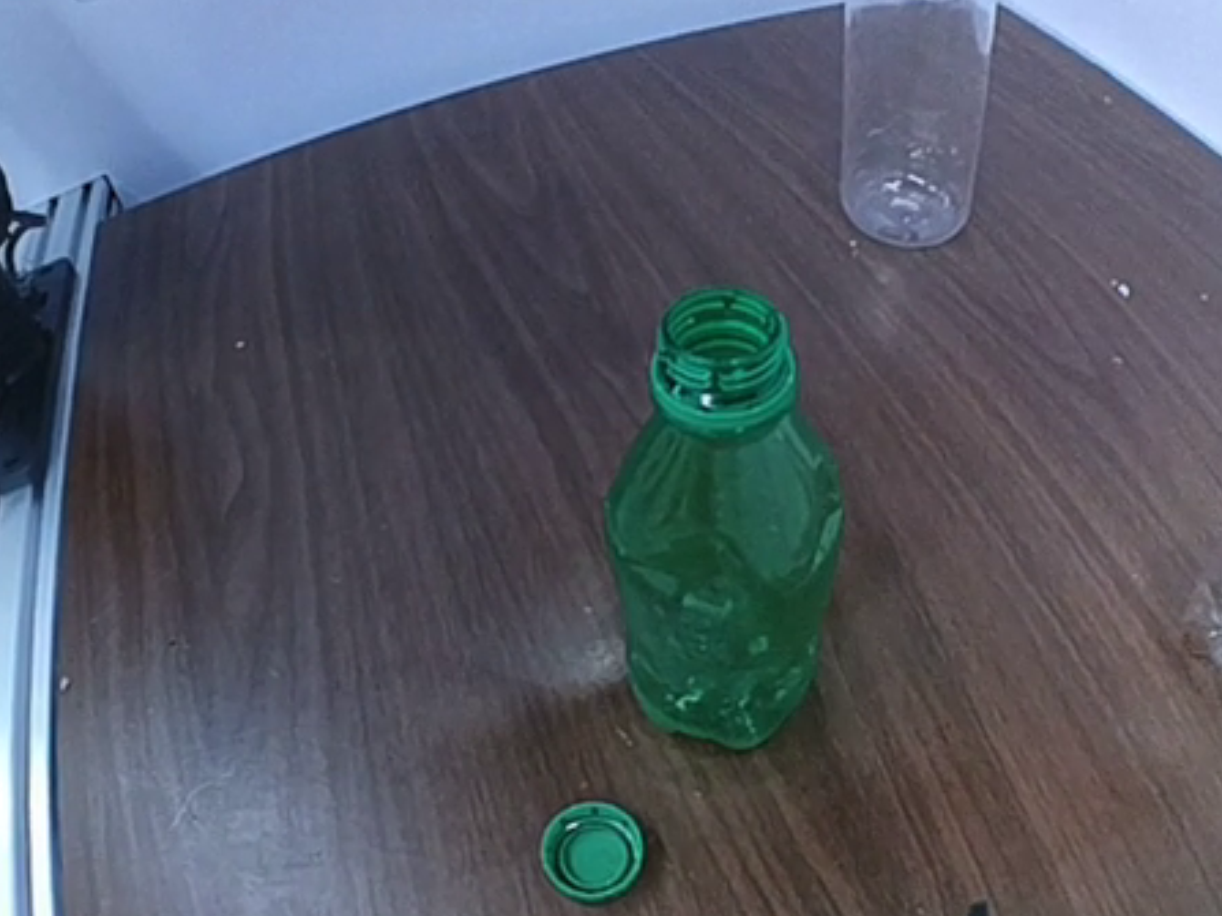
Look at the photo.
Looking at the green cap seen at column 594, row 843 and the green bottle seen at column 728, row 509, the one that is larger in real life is the green bottle.
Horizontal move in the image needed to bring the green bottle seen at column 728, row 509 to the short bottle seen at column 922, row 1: right.
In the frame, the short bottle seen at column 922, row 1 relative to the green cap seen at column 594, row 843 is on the right.
